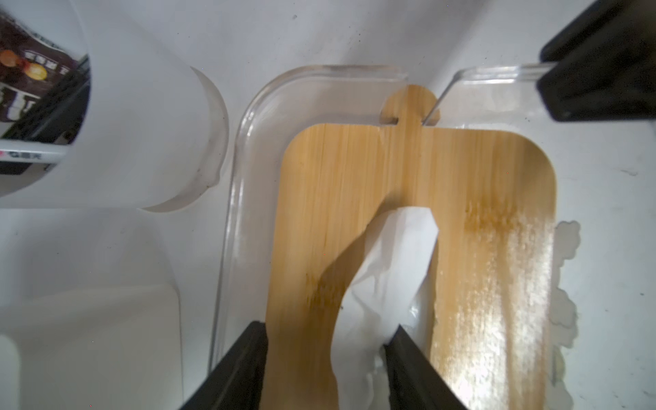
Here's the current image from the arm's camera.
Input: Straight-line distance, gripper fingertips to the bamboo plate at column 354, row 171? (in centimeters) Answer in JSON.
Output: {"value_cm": 6.3}
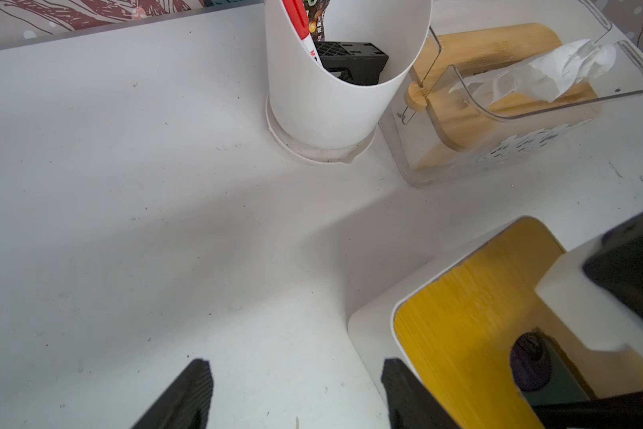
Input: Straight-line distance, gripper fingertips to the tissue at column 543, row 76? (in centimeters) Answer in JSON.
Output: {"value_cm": 22.4}
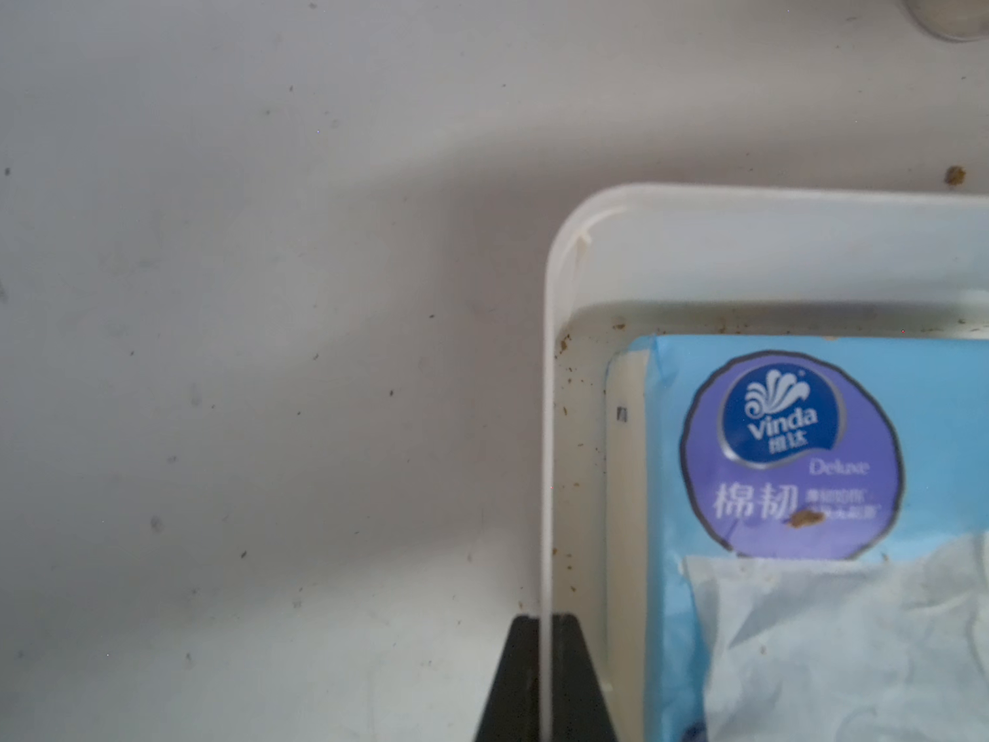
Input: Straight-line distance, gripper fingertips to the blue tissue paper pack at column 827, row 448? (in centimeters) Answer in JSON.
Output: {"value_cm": 7.3}
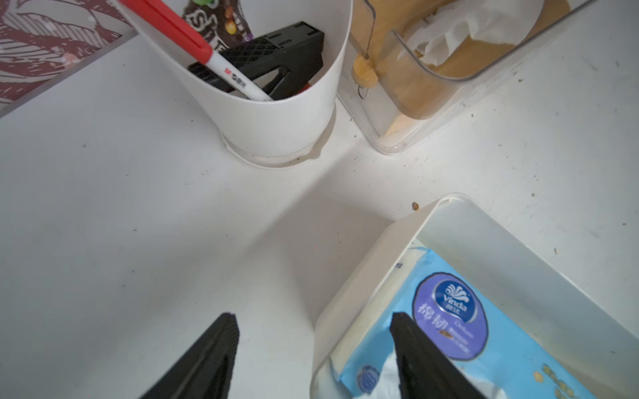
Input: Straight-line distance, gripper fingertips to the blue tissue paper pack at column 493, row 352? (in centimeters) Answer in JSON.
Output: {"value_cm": 11.6}
